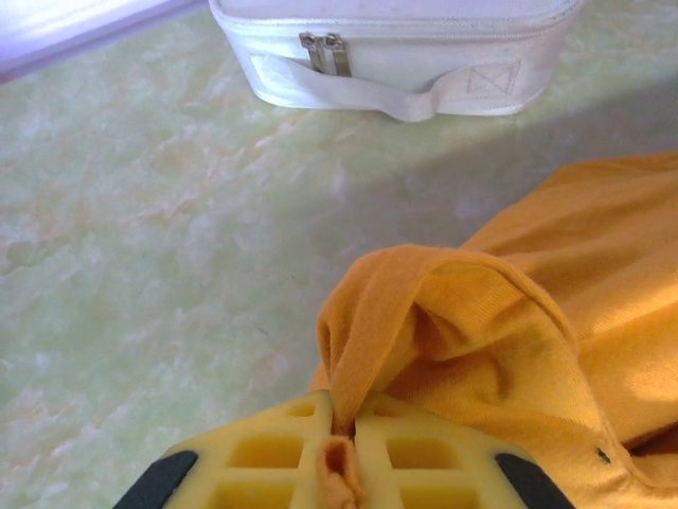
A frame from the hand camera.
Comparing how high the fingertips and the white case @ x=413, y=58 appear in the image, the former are lower.
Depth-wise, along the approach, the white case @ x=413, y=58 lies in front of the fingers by 23.5cm.
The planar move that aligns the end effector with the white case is 4.4cm right and 5.2cm up.
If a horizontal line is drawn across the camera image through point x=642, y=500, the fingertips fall above it.
